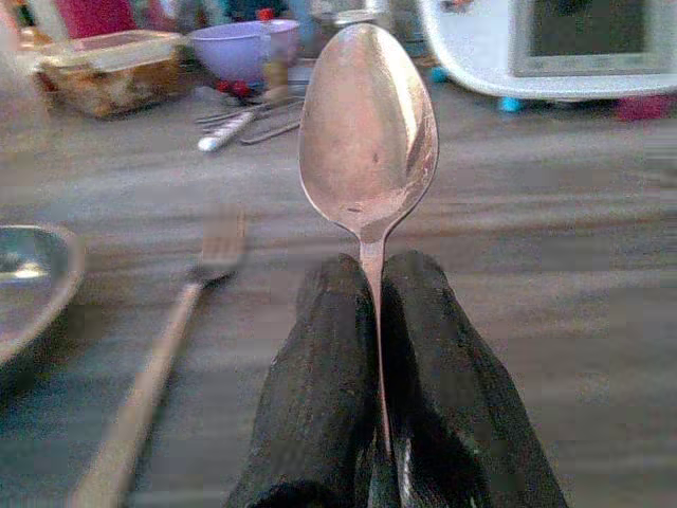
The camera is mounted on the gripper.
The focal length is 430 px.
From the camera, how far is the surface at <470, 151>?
0.321 m

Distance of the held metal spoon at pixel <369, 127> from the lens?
0.126 m

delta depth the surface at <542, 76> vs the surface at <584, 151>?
0.047 m

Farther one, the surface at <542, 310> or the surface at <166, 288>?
the surface at <166, 288>

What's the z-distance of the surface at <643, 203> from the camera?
0.244 m

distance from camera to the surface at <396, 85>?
0.126 m

